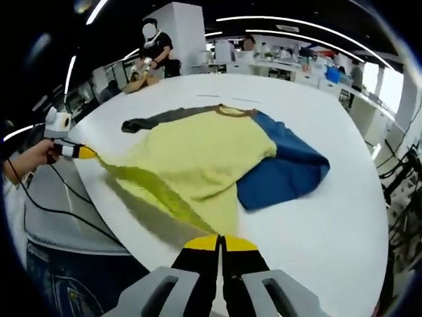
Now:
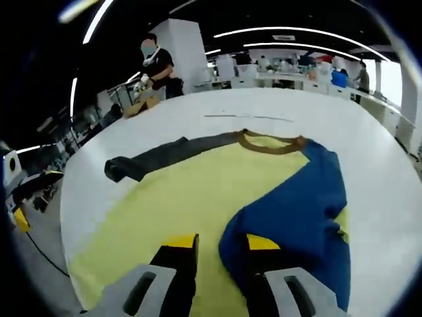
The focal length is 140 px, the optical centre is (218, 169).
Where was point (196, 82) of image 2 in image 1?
[193, 63]
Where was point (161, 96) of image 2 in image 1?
[160, 75]
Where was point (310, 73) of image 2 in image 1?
[304, 65]
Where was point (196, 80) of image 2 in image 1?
[194, 61]
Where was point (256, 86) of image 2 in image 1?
[249, 72]
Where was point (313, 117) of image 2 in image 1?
[276, 100]
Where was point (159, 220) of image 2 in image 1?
[167, 144]
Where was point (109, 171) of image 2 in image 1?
[127, 127]
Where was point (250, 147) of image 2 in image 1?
[220, 113]
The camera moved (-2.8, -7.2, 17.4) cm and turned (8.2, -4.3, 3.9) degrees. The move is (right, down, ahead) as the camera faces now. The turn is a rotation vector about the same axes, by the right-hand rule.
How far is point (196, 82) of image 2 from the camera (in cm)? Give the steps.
In image 1: (193, 63)
Lens distortion: too large to triangulate
Depth by eye ≈ 243.2 cm
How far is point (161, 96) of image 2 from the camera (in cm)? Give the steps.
In image 1: (160, 75)
Lens distortion: too large to triangulate
Depth by eye ≈ 124.7 cm
